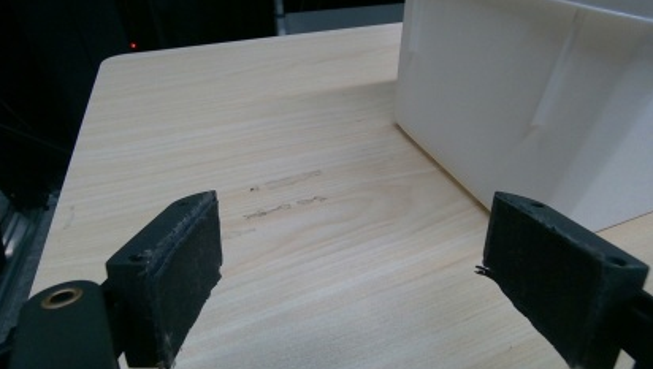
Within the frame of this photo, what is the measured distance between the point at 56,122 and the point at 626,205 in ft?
4.51

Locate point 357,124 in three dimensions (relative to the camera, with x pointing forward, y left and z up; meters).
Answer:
(0.302, -0.027, 0.053)

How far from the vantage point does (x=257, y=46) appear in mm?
436

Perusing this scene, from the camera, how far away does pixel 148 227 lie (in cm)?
7.7

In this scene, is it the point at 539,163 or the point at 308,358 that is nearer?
the point at 308,358

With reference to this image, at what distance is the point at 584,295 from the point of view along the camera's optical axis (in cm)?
6.9

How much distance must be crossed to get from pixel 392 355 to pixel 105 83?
1.253 ft

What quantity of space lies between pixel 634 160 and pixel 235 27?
146.8cm

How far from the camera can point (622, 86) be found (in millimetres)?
138

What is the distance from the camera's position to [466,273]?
19.0cm

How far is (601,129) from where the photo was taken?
15.0 cm

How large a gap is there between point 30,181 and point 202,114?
41.65 inches

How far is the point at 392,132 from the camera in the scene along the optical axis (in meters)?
0.29

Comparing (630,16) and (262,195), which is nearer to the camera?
(630,16)

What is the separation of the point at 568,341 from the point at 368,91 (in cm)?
30.2

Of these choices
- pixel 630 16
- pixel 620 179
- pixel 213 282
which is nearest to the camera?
pixel 213 282

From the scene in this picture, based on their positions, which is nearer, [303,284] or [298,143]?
[303,284]

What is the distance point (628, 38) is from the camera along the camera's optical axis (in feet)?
0.43

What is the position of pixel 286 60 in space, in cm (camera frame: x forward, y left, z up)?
(40.2, 4.7, 14.4)

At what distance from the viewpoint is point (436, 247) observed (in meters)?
0.20

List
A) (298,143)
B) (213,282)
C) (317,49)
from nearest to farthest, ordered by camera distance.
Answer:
1. (213,282)
2. (298,143)
3. (317,49)

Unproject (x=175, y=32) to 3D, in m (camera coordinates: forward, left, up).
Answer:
(1.257, 0.556, 0.559)
